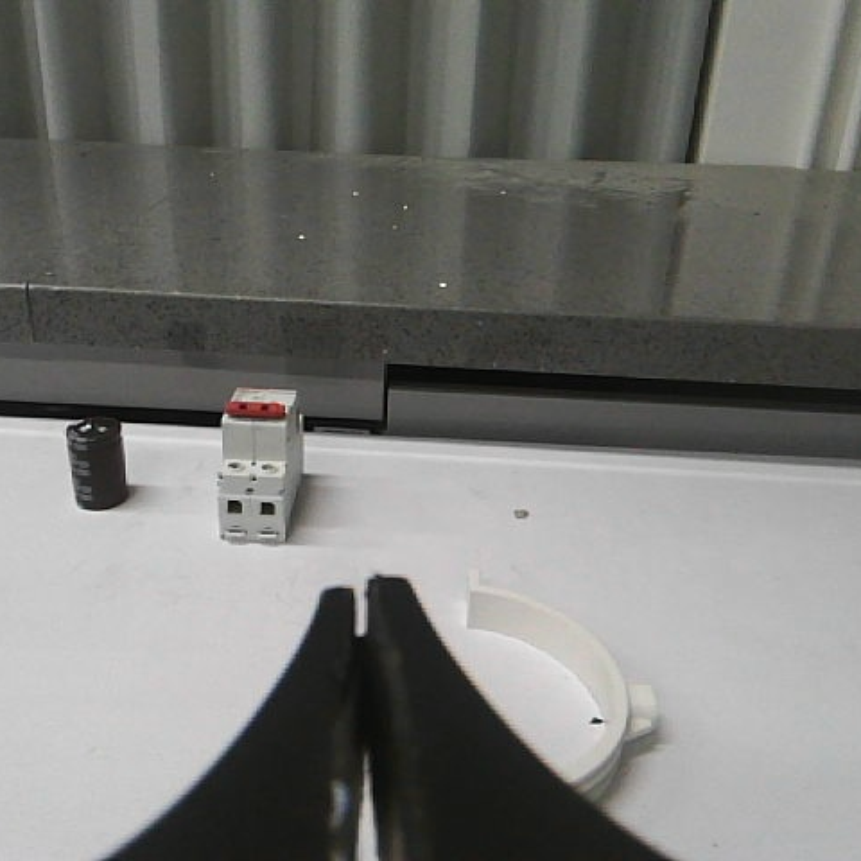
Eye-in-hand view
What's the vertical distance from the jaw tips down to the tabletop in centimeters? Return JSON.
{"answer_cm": 19}
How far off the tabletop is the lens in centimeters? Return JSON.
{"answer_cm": 27}
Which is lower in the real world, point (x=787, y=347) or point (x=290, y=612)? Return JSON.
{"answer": "point (x=290, y=612)"}
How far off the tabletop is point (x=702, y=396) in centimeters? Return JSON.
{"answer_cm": 4}
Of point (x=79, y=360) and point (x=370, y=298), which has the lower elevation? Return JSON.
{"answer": "point (x=79, y=360)"}
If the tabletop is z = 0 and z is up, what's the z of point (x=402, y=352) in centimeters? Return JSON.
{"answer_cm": 7}
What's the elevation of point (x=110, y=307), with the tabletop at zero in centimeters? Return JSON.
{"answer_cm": 9}
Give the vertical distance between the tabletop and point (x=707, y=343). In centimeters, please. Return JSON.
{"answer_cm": 8}
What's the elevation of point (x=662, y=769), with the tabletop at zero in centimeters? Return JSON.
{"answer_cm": 0}
